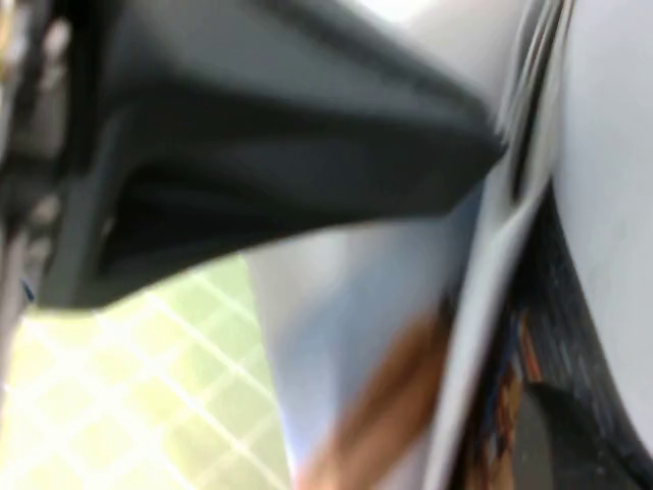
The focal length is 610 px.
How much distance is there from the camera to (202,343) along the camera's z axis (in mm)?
476

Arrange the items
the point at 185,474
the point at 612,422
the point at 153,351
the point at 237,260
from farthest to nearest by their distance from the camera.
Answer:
the point at 237,260, the point at 153,351, the point at 185,474, the point at 612,422

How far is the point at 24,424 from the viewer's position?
0.428m

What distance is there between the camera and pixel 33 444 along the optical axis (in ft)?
1.367

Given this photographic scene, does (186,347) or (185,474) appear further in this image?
(186,347)

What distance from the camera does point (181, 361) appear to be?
18.27 inches

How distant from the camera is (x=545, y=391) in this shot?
4.20 inches

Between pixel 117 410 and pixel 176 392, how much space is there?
1.60 inches

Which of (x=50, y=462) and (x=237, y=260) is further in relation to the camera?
(x=237, y=260)

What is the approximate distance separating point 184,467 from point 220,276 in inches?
6.82

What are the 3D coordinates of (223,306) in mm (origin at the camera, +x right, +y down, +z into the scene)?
(-77, 44, 503)

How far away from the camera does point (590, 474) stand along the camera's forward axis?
83 millimetres

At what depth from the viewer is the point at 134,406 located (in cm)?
43.7

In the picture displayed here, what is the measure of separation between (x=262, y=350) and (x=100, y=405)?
120 mm

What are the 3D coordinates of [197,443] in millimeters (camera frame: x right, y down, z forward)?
(-81, 128, 414)

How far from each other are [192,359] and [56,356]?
0.338 ft

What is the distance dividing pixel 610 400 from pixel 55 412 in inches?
16.33

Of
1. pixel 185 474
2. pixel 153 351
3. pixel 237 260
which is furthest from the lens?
pixel 237 260

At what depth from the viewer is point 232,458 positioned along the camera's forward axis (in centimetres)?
40.7

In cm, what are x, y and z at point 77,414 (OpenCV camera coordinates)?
(-16.8, 11.3, 43.3)

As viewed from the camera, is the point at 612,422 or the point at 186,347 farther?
the point at 186,347

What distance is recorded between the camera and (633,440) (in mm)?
94
